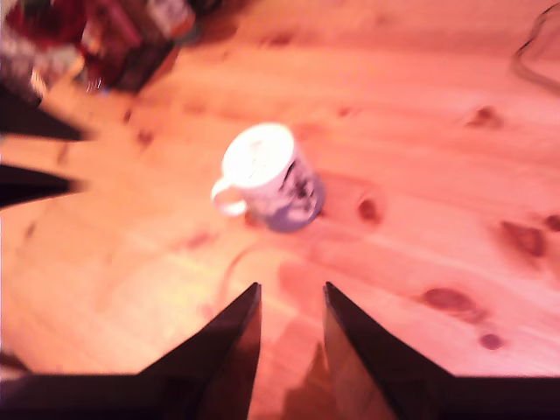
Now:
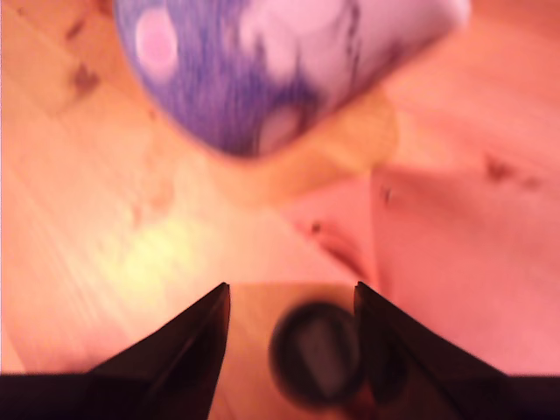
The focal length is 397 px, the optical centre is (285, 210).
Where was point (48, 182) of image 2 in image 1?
[147, 184]
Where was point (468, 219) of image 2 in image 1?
[336, 133]
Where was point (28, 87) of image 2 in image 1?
[114, 148]
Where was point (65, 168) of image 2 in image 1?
[153, 176]
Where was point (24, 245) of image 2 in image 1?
[147, 213]
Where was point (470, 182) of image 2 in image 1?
[334, 119]
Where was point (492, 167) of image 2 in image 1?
[342, 110]
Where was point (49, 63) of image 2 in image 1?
[120, 133]
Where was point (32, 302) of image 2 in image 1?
[162, 231]
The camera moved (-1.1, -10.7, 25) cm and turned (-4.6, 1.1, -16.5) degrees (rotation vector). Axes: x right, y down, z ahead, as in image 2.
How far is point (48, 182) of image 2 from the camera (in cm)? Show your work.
Same point in image 1: (147, 184)
Lens distortion: small
Corrected for the turn = (147, 184) rotated by (4.6, -1.1, 16.5) degrees = (155, 112)
Parallax in x = 155 - 48 = 107 px
Pixels from centre = 155 - 285 = -130 px
Depth = (focal length * move right - pixels from centre * move ahead) / parallax = (397 * (-1.1) - (-130) * 25) / 107 = (-436.7 - (-3250)) / 107 = 2813.3 / 107 = 26.3 cm
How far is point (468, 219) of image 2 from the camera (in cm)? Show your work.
Same point in image 1: (336, 133)
Lens distortion: small
Corrected for the turn = (336, 133) rotated by (4.6, -1.1, 16.5) degrees = (354, 117)
Parallax in x = 354 - 468 = -114 px
Pixels from centre = 354 - 285 = 69 px
Depth = (focal length * move right - pixels from centre * move ahead) / parallax = (397 * (-1.1) - 69 * 25) / (-114) = (-436.7 - 1725) / (-114) = -2161.7 / (-114) = 19.0 cm
